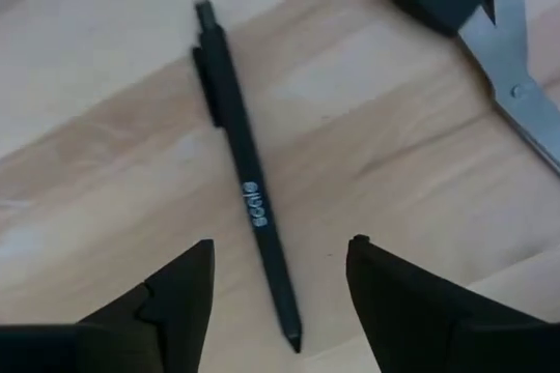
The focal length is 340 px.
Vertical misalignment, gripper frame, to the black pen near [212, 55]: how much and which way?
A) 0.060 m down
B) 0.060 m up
B)
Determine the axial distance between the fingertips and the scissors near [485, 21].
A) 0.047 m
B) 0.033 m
B)
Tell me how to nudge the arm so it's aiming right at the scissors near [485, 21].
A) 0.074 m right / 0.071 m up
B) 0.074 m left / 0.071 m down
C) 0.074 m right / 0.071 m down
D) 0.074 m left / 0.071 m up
A)
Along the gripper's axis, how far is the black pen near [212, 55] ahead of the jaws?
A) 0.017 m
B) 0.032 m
B)
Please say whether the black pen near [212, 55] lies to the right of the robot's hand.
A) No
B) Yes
A)
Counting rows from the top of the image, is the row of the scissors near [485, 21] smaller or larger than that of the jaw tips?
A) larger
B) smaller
B)
